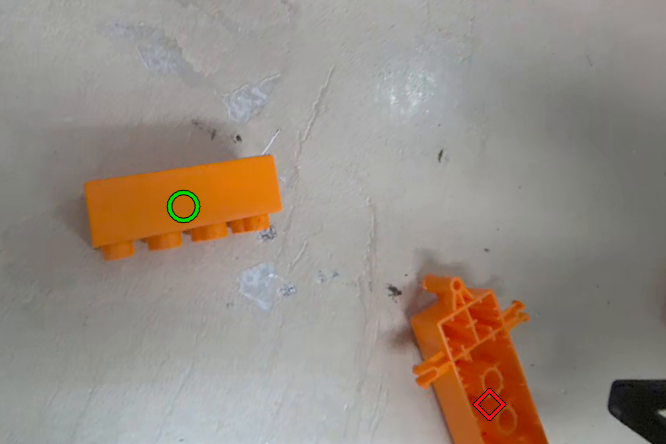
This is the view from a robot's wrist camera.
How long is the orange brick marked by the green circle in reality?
62 millimetres
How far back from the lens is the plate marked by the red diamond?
210 millimetres
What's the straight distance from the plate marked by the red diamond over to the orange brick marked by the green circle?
149 millimetres
